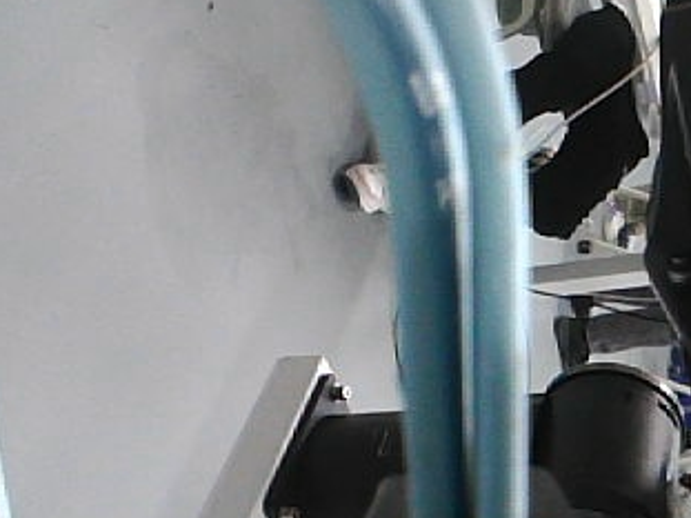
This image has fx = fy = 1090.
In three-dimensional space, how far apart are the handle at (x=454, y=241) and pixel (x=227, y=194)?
79.7 in

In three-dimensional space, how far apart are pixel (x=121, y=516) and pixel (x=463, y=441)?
66.1 in

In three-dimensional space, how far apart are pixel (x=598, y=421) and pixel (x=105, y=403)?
52.8 in

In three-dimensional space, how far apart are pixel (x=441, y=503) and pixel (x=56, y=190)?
64.4 in

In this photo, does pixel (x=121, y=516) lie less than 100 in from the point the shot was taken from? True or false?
true

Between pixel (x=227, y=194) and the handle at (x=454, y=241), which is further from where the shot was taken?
pixel (x=227, y=194)

